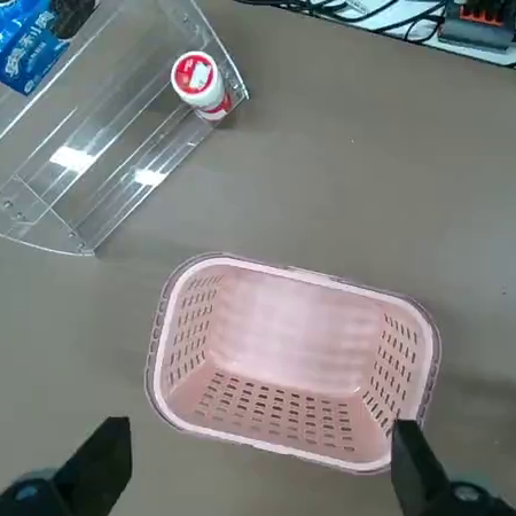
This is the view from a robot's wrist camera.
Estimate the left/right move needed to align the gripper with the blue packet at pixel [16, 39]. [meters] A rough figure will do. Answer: Left by 0.22 m.
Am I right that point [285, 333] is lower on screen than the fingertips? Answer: No.
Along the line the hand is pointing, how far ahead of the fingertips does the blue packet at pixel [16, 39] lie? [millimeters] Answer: 241 mm.
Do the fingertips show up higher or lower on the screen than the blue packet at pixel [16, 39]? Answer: Lower.
